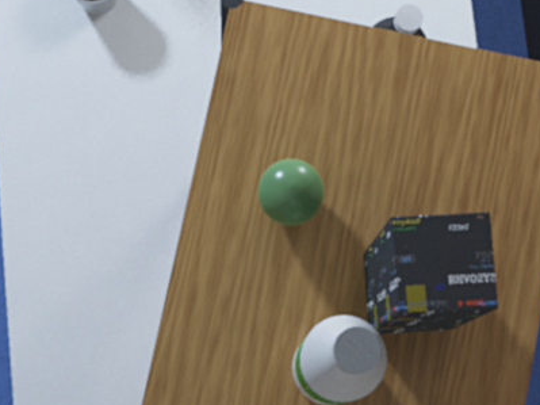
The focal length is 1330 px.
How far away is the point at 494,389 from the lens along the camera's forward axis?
3.524 ft

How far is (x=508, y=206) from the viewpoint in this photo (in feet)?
3.610

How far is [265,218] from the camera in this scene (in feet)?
3.584

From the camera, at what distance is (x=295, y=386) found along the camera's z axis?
42.11 inches

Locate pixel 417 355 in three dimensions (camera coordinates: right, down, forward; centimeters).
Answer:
(12.0, 12.4, 107.7)

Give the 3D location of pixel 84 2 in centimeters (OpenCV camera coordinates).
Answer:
(-23.2, -25.1, 166.2)

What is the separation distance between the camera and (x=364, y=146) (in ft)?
3.626

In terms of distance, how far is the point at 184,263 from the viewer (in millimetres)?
1084

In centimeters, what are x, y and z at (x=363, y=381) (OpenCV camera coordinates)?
(6.4, 12.2, 90.7)

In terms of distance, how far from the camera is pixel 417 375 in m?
1.074

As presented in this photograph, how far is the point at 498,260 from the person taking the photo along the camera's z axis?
1.092 metres

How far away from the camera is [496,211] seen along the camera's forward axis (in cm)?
109.9
